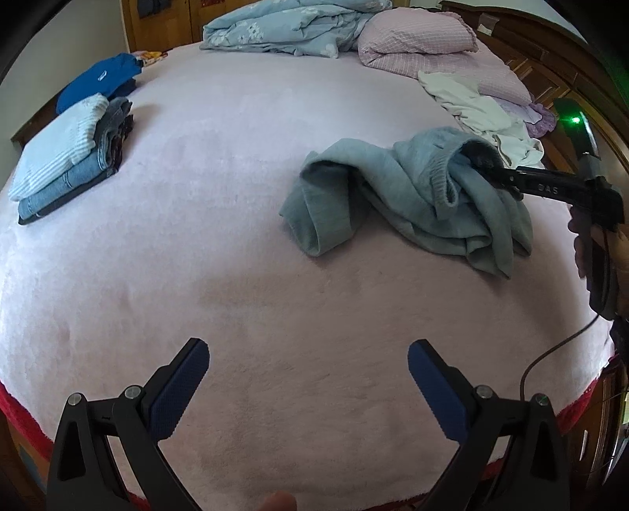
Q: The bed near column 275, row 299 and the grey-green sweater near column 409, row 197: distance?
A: About 6.0 inches.
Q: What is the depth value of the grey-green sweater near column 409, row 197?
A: About 8.1 inches.
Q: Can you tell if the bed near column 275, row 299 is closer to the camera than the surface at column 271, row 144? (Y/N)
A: Y.
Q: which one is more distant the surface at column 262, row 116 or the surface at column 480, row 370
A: The surface at column 262, row 116.
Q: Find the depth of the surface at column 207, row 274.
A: About 7.7 inches.
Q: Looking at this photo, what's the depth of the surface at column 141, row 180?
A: About 9.6 inches.
